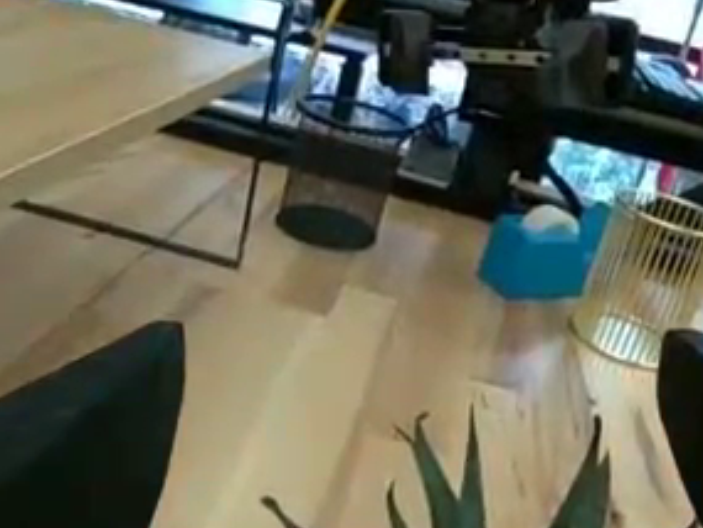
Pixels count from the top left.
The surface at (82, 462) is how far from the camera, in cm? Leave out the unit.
7.5
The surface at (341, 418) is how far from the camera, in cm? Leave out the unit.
40.8
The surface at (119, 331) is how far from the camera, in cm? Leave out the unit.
43.7
